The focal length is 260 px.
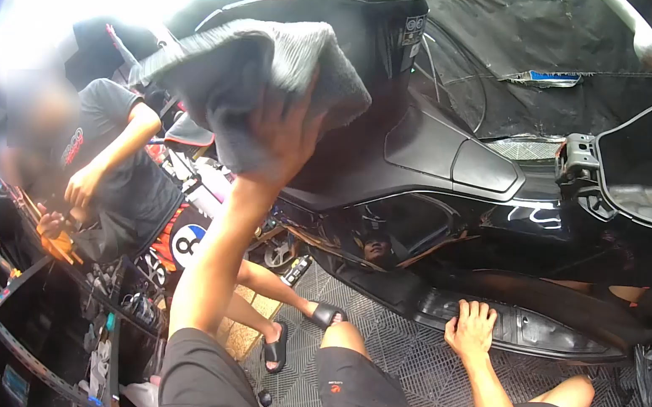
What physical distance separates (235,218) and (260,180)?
0.057 m

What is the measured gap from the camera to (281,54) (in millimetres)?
168

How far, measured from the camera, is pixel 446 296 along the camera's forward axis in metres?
0.587

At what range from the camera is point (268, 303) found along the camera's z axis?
153.9 cm

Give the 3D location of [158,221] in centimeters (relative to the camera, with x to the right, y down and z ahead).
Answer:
(-54.5, 6.2, 70.9)

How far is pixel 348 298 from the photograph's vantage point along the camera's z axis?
3.945ft

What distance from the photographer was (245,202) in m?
0.304

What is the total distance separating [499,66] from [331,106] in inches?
48.53

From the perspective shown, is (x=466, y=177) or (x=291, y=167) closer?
(x=291, y=167)

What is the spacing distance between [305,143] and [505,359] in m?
0.858

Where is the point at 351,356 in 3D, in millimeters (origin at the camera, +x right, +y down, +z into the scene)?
(57, 396, 582)

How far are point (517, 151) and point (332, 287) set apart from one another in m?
1.268

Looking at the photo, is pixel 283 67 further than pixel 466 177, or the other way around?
pixel 466 177

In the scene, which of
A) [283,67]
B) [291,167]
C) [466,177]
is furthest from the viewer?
[466,177]

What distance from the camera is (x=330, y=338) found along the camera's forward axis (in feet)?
2.164

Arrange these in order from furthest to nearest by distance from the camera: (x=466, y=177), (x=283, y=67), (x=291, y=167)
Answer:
(x=466, y=177) > (x=291, y=167) > (x=283, y=67)

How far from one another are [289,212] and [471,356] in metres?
0.565

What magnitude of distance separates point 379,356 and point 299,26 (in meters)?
1.051

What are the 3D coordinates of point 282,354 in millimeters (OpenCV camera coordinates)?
(-231, 740, 1101)

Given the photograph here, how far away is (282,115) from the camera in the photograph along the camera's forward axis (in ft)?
0.847

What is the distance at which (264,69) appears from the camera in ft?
0.544

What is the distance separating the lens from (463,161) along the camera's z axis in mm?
423
